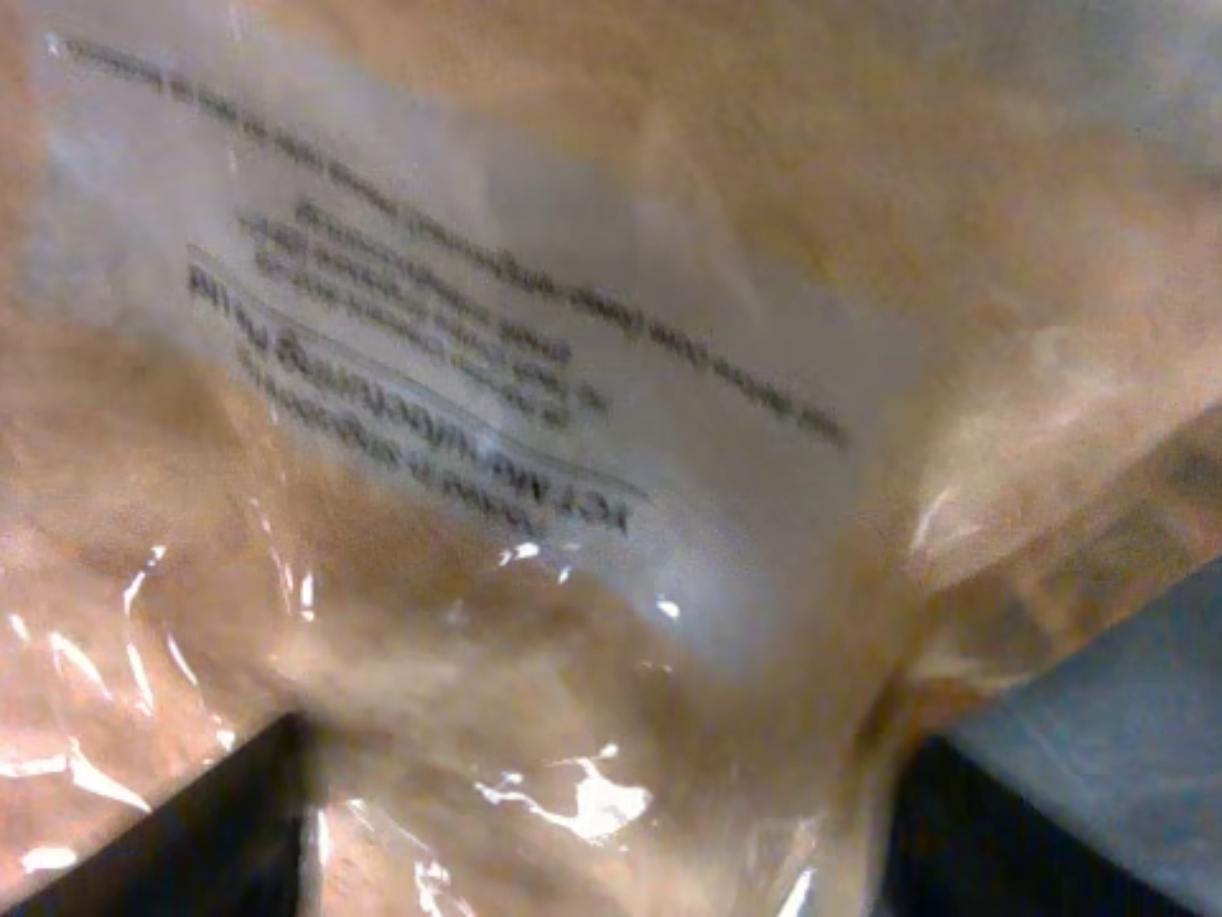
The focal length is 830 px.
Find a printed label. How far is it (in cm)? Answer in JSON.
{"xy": [487, 322], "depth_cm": 6.6}
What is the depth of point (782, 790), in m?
0.088
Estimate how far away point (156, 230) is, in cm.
7.1
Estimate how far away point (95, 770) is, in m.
0.095
